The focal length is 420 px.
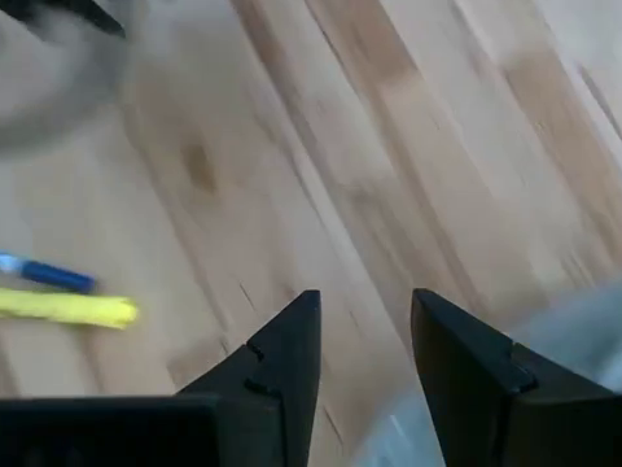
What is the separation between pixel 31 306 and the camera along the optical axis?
0.259m

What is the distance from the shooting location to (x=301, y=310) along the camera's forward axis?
0.296 feet

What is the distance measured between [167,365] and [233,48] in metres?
0.206

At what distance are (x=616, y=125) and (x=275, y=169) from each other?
0.212 meters

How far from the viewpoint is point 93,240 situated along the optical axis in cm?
27.0

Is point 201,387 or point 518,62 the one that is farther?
point 518,62

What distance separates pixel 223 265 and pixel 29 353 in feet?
0.433

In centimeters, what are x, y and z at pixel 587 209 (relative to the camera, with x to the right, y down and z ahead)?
(16.6, -1.4, 24.1)

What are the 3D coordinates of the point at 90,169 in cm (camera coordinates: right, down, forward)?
(-14.3, -4.2, 27.7)

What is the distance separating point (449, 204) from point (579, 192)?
79 mm

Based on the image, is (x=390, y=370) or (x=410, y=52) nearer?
(x=390, y=370)

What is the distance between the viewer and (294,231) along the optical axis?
25.8cm

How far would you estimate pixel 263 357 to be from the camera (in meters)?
0.068

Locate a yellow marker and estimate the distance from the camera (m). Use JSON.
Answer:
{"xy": [31, 306], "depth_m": 0.259}

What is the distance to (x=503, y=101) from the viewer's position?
25.6cm

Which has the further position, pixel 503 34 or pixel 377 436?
pixel 503 34

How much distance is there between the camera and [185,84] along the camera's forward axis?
0.916 ft

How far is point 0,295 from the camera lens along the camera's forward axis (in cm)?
26.5
